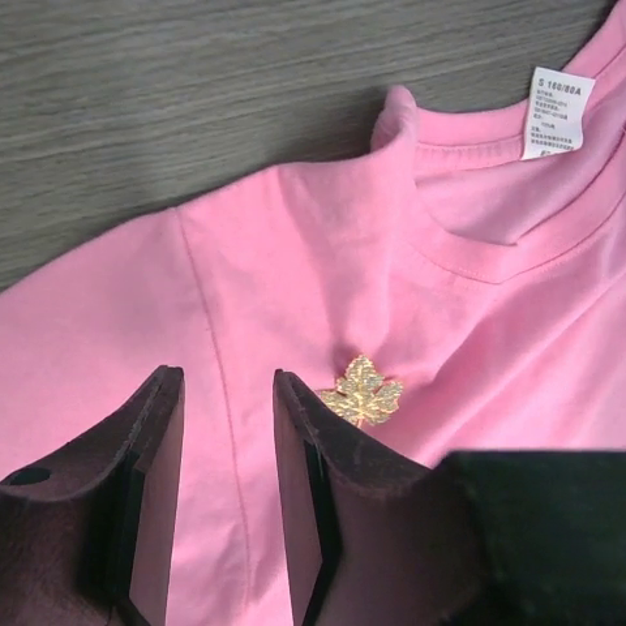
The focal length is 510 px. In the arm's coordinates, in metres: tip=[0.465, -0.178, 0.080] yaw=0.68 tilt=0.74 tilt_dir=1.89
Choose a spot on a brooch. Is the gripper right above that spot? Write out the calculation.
Brooch: pixel (360, 391)
Spot straight below the gripper: (181, 334)
Error right in the picture ~ 0.083 m
Error up in the picture ~ -0.032 m
Picture right, in the arm's axes = (cos(yaw), sin(yaw)) = (cos(0.68), sin(0.68)) = (0.778, 0.629)
Picture up, in the arm's axes = (-sin(yaw), cos(yaw)) = (-0.629, 0.778)
Move = error right * picture right + error up * picture up = 0.083 * (0.778, 0.629) + (-0.032) * (-0.629, 0.778) = (0.085, 0.027) m
New position = tip + move = (0.465, -0.178) + (0.085, 0.027) = (0.550, -0.151) m
Length of the move = sqrt(0.085**2 + 0.027**2) = 0.089 m
Lined up (within 0.02 m)? 0.089 >= 0.02, so no
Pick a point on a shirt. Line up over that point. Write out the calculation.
Shirt: pixel (316, 261)
Spot straight below the gripper: (181, 334)
Error right in the picture ~ 0.058 m
Error up in the picture ~ 0.027 m
Picture right, in the arm's axes = (cos(yaw), sin(yaw)) = (cos(0.68), sin(0.68)) = (0.778, 0.629)
Picture up, in the arm's axes = (-sin(yaw), cos(yaw)) = (-0.629, 0.778)
Move = error right * picture right + error up * picture up = 0.058 * (0.778, 0.629) + 0.027 * (-0.629, 0.778) = (0.028, 0.057) m
New position = tip + move = (0.465, -0.178) + (0.028, 0.057) = (0.493, -0.121) m
Length of the move = sqrt(0.028**2 + 0.057**2) = 0.064 m
Lined up to begin with (within 0.02 m)? 0.064 >= 0.02, so no
